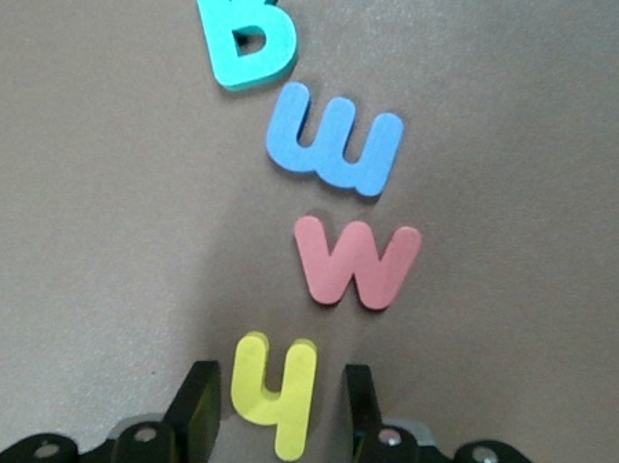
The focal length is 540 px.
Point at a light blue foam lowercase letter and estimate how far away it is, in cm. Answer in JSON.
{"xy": [248, 11], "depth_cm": 15.2}
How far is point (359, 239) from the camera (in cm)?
15.0
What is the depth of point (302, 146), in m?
0.16
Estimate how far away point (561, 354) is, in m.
0.15
